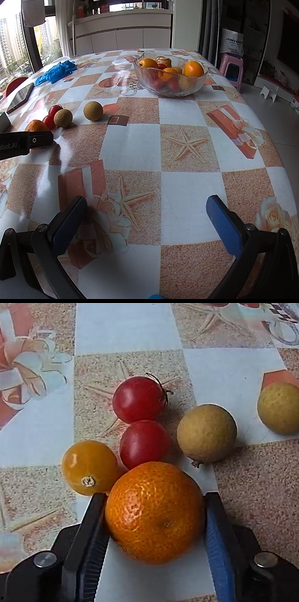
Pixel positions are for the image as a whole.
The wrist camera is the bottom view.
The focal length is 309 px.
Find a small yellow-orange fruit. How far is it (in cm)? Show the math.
Pixel: (89, 466)
Edge pixels: (73, 490), (107, 445)
Size in pixels = sqrt((107 - 73)**2 + (490 - 445)**2) = 56 px
Physical size ~ 2.3 cm
Distance from the camera = focal length * physical size / size in pixels = 309 * 2.3 / 56 = 12.7 cm
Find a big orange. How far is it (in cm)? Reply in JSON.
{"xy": [154, 511], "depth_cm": 9.9}
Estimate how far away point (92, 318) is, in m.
0.188
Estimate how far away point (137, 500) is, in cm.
10.1
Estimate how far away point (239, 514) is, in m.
0.131
